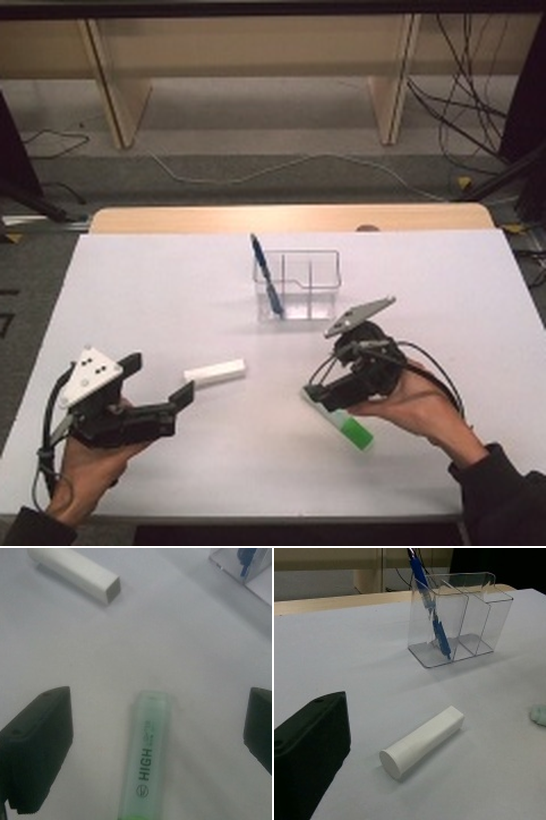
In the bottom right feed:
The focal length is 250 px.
Find the distance between the white cylindrical stick @ column 423, row 741 and the camera. (Unit: millimetres) Reply in plain English. As far as I can tell, the white cylindrical stick @ column 423, row 741 is 215 millimeters from the camera.
From where this photo was taken, how far away is the blue pen @ column 430, row 610 (millimetres)? Reply in plain English. Relative to the camera, the blue pen @ column 430, row 610 sits at a depth of 282 millimeters.
How far away does the surface at column 427, row 642 sit from the point where this was shot (millimetres)? Reply in plain English. The surface at column 427, row 642 is at a depth of 307 millimeters.
Which sits closer to the camera, the surface at column 407, row 754 or the surface at column 420, row 645, in this frame? Reply in plain English. Between the surface at column 407, row 754 and the surface at column 420, row 645, the one more in the foreground is the surface at column 407, row 754.
Which has the larger distance to the camera, the surface at column 297, row 783 or the surface at column 408, row 704? Reply in plain English. Measured from the camera, the farther of the surface at column 297, row 783 and the surface at column 408, row 704 is the surface at column 408, row 704.
How far does the surface at column 457, row 574 lie from the point of view of this shot (millimetres)? Reply in plain English. From the lens, the surface at column 457, row 574 is about 325 millimeters away.
